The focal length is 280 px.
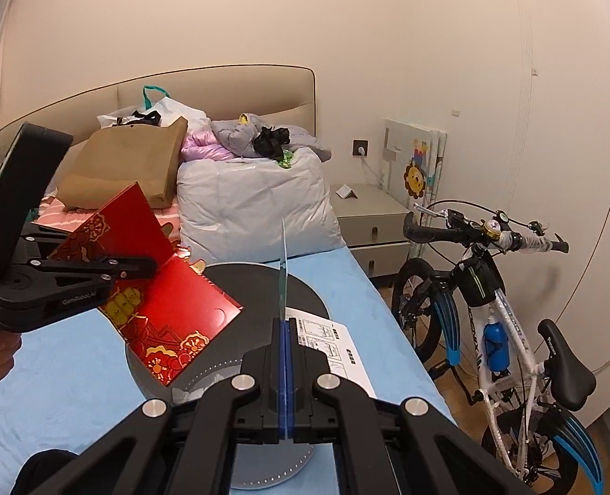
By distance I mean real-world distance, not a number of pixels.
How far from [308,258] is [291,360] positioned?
2.593 ft

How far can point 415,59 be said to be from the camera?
3.749ft

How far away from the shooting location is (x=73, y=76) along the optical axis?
0.798 meters

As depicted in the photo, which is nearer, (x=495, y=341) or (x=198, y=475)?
(x=198, y=475)

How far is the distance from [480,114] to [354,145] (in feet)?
2.343

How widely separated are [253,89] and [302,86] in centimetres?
21.9

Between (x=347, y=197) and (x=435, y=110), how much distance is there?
639mm

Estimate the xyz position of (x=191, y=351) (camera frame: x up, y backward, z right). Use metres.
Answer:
(-0.074, -0.180, -0.080)

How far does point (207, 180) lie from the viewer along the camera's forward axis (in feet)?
2.420

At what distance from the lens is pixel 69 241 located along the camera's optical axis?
13.7cm

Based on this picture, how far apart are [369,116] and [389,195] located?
1.449ft

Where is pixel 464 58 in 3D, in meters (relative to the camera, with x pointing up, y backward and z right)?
(0.807, -0.863, 0.700)

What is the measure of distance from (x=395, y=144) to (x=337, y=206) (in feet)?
1.575

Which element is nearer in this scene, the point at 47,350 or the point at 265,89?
the point at 47,350

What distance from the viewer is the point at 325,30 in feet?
3.432

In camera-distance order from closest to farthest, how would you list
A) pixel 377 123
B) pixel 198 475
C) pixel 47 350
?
pixel 198 475 → pixel 47 350 → pixel 377 123

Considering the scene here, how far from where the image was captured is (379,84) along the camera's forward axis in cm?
125.5

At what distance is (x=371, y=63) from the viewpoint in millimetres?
1181

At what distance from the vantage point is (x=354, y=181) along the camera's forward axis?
155.7cm

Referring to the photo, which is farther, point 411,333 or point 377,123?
point 377,123

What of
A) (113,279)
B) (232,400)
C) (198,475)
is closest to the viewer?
(198,475)

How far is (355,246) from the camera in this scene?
129.4 cm

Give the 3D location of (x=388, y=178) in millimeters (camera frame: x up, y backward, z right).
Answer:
(384, -1498, 469)
